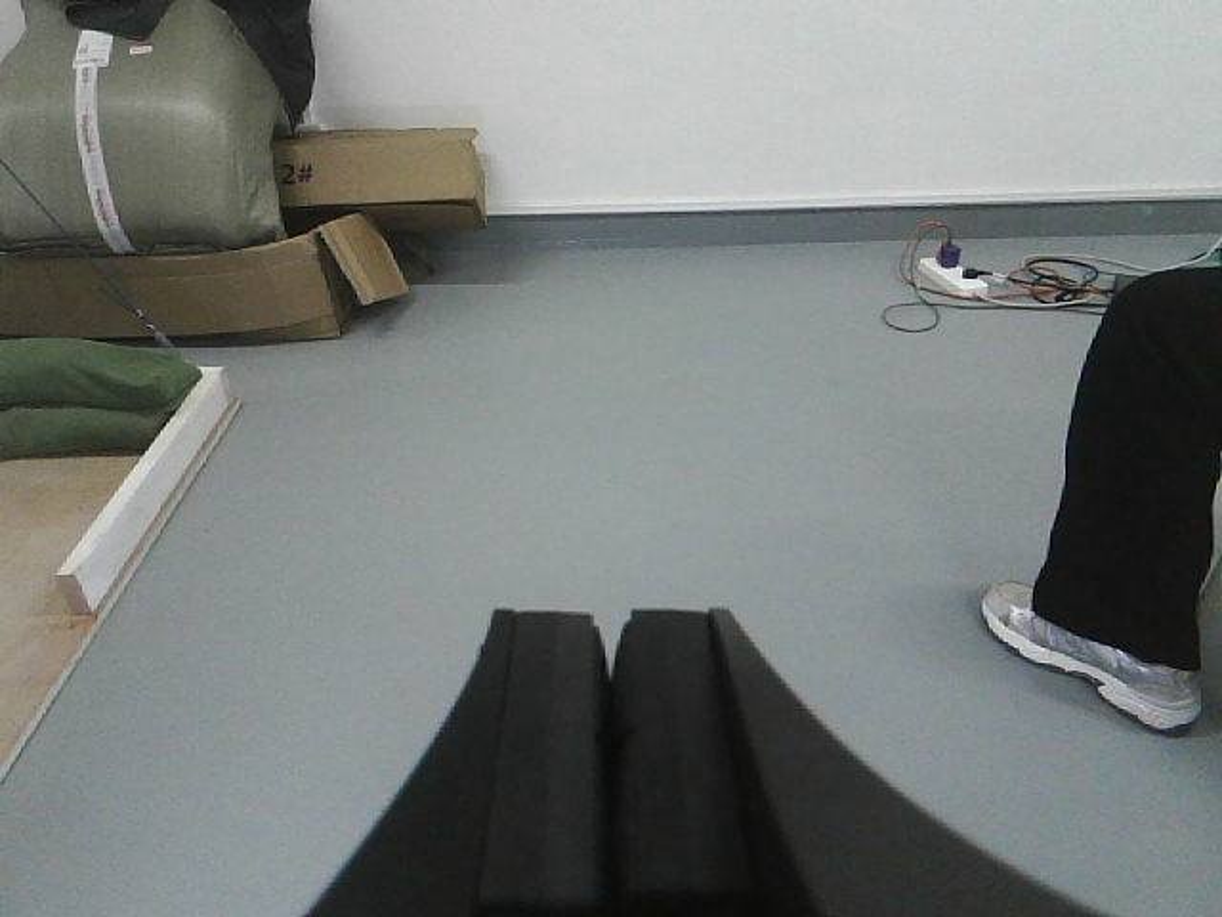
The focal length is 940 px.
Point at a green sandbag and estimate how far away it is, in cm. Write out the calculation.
Pixel: (44, 371)
Edges: (99, 408), (100, 343)
Span in pixels = sqrt((100 - 99)**2 + (408 - 343)**2) = 65 px
True span ~ 12.7 cm
Depth = focal length * true span / span in pixels = 940 * 12.7 / 65 = 183.7 cm
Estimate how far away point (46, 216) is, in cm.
203.1
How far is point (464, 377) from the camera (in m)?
2.104
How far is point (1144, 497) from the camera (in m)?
1.167
